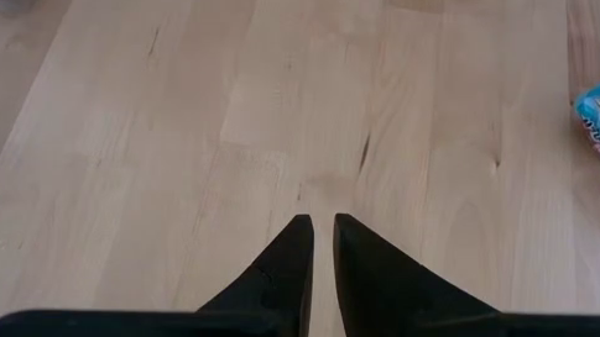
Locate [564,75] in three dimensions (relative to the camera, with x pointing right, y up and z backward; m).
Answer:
(0.194, 0.068, -0.298)

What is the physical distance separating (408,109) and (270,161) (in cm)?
10.4

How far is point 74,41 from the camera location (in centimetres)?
28.5

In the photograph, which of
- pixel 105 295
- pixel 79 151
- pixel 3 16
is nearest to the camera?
pixel 105 295

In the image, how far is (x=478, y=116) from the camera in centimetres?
28.4

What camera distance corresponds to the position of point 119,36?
11.35 inches

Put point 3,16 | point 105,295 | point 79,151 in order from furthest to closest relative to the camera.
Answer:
point 3,16
point 79,151
point 105,295

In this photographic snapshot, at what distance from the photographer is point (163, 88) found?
277 mm

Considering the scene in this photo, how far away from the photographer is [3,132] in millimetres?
261

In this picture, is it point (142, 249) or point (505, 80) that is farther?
point (505, 80)

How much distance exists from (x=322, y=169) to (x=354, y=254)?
0.184m

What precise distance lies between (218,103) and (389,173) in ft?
0.412

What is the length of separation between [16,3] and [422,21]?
1.017ft

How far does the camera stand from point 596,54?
1.000 ft

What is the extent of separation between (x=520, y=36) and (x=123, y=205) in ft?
1.019

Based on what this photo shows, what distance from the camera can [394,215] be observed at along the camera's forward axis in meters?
0.259

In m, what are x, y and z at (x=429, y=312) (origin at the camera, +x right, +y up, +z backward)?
(0.019, -0.021, -0.059)

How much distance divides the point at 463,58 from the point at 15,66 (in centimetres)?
32.7

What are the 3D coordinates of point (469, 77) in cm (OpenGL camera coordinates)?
(12.3, 6.7, -29.3)

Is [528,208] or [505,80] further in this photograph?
[505,80]

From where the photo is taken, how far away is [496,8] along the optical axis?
1.028 feet

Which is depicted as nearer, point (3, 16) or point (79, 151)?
point (79, 151)

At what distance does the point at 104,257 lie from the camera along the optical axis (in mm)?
240
